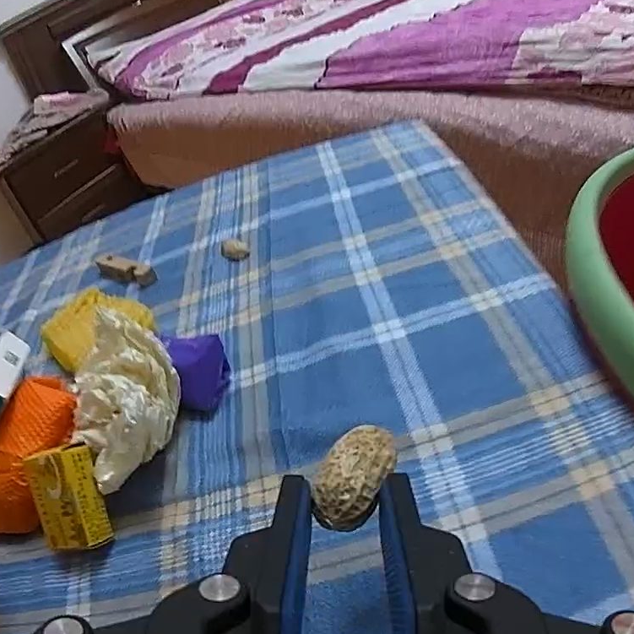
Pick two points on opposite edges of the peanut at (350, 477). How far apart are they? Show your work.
Actual span ≈ 3.0 cm
Edge pixels: (326, 528), (376, 426)
Span in the image = √((376 - 326)² + (528 - 426)²) = 114 px
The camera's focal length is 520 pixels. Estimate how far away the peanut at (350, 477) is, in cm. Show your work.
Depth = focal length · actual span / span in the image = 520 · 3.0 / 114 = 13.7 cm
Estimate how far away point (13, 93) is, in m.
1.49
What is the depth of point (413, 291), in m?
0.25
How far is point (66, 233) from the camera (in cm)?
156.5
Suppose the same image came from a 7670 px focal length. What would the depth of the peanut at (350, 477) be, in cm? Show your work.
Depth = focal length · actual span / span in the image = 7670 · 3.0 / 114 = 201.8 cm
